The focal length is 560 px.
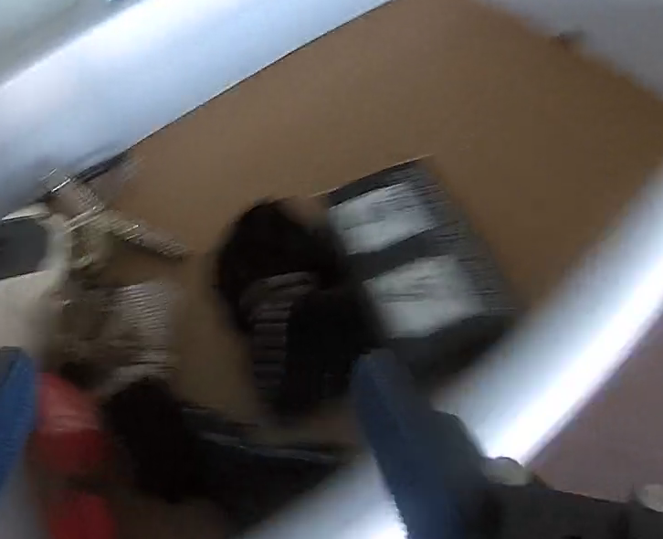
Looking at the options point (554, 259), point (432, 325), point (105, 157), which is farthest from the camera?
point (105, 157)

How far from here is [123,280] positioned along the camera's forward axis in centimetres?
28.3

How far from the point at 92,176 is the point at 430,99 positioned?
0.717 feet

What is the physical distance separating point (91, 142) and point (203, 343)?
0.16m

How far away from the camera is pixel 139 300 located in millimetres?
267

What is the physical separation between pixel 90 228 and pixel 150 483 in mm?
160

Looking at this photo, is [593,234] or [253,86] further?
[253,86]

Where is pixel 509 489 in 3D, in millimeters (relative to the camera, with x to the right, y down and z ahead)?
(30, 35, 81)

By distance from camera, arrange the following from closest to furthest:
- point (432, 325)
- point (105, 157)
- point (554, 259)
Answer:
1. point (432, 325)
2. point (554, 259)
3. point (105, 157)

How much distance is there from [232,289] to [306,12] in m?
0.22

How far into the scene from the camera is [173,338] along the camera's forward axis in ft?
0.85

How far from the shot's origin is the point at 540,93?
0.32m

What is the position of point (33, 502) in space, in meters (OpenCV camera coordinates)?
(-0.131, 0.115, 0.217)

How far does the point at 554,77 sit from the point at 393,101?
0.366 feet

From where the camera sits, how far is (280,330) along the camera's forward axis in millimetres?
222

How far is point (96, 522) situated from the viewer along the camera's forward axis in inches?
8.11

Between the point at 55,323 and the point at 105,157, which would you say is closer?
the point at 55,323

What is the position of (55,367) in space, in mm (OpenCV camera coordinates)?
(-133, 52, 247)

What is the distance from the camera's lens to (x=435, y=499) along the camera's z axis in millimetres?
83

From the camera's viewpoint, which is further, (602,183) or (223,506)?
(602,183)

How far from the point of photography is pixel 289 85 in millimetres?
353

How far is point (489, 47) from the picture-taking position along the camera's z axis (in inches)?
13.82

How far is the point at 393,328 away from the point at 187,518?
114mm
